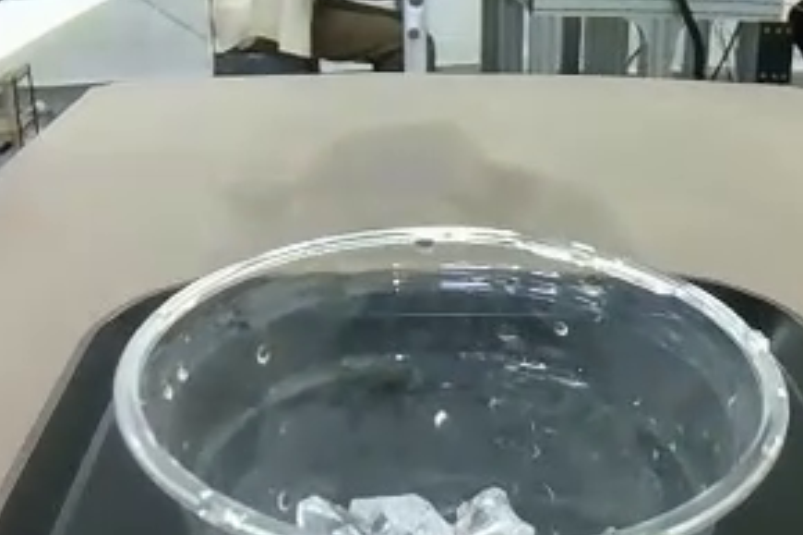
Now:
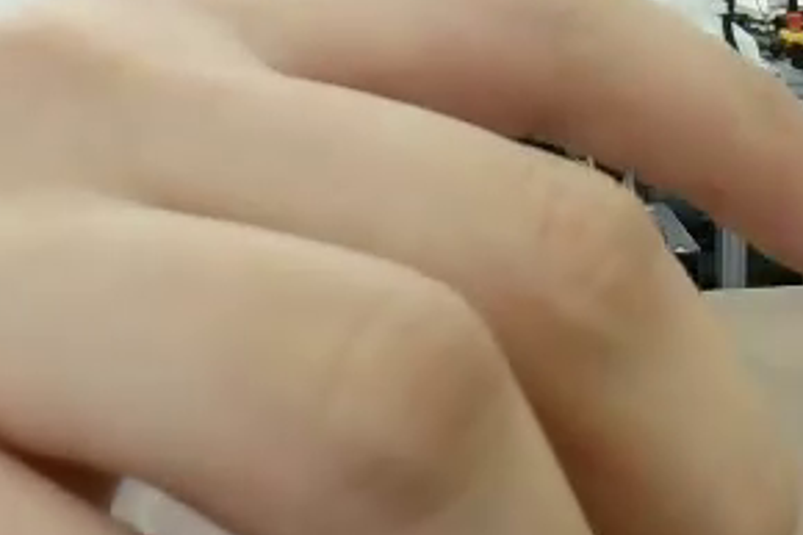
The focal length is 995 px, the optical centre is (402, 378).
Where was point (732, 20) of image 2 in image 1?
out of view
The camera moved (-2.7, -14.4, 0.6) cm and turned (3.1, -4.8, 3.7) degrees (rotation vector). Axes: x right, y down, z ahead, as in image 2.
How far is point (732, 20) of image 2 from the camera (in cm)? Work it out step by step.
Match in image 1: out of view, so can't triangulate
Estimated depth ≈ 214.5 cm
